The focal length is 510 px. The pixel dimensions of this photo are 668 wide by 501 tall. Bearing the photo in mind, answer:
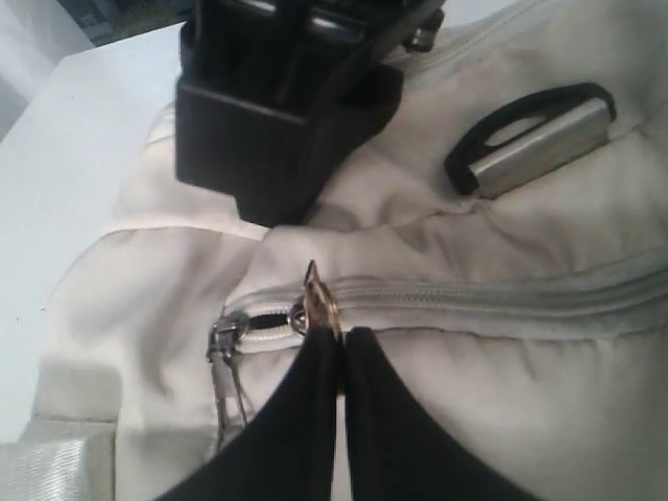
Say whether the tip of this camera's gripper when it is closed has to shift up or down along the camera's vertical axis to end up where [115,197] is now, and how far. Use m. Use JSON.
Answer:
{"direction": "up", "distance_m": 0.055}

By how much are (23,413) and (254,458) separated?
0.299 m

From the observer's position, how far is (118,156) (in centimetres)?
45.0

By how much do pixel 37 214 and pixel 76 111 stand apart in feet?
0.530

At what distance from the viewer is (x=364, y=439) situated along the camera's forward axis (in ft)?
0.247

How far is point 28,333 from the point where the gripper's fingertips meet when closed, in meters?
0.309

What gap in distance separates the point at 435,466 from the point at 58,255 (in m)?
0.392

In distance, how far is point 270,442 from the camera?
7.3 cm

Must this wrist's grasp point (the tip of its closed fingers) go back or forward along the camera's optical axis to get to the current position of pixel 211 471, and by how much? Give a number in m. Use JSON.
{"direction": "back", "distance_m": 0.053}

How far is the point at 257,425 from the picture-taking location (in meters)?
0.078

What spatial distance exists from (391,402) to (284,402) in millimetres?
18

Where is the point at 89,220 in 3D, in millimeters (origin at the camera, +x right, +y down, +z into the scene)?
(-189, -5, 402)

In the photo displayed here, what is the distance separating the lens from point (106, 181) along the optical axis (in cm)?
43.0

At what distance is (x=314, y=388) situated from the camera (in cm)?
8.8

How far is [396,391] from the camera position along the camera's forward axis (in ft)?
0.289

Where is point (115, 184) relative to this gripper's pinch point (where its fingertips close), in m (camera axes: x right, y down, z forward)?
(-0.179, -0.067, 0.302)

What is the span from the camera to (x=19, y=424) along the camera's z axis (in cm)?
29.8

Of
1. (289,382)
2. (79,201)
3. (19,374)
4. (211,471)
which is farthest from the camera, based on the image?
(79,201)

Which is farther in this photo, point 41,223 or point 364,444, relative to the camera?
point 41,223

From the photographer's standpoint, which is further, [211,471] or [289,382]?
[289,382]

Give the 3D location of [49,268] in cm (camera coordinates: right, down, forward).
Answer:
(-21.0, 3.1, 38.5)

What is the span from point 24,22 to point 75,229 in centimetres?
42.9

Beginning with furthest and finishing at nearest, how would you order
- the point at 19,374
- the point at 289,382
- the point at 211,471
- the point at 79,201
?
the point at 79,201 > the point at 19,374 > the point at 289,382 > the point at 211,471

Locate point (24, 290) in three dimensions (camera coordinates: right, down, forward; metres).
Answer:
(-0.227, 0.047, 0.382)

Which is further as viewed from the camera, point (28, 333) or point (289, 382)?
point (28, 333)

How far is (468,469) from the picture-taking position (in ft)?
0.216

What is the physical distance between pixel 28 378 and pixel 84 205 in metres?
0.151
